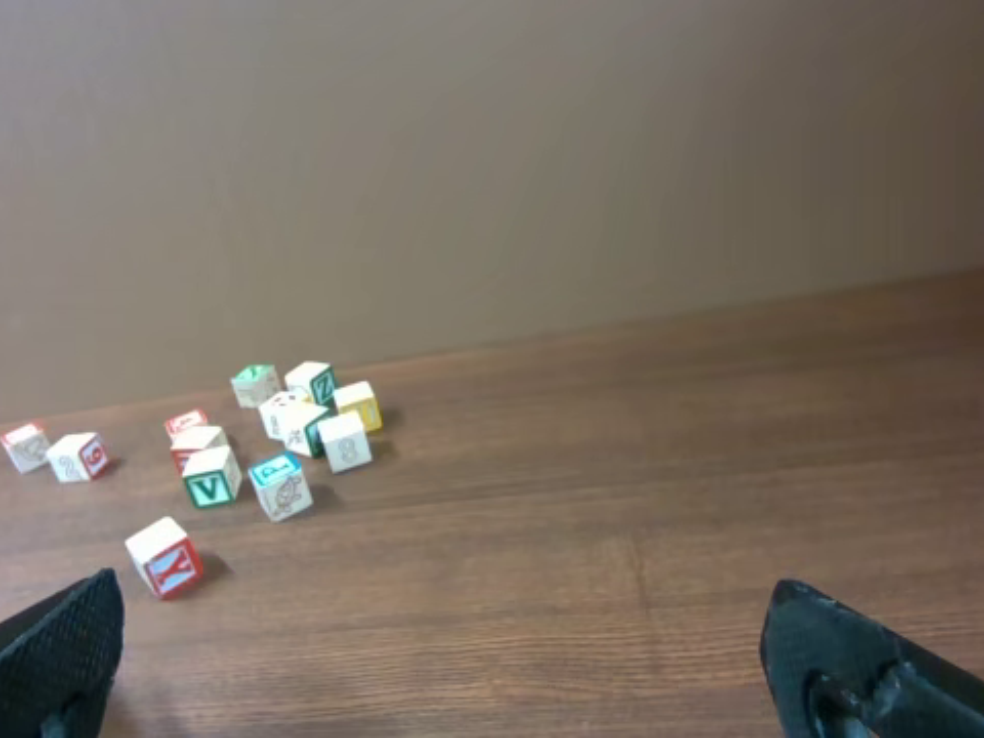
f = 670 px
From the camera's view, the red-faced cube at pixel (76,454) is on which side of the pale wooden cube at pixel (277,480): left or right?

left

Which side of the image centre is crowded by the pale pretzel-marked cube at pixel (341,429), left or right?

left

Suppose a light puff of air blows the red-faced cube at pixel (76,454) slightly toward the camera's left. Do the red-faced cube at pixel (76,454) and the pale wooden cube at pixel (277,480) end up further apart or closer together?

further apart

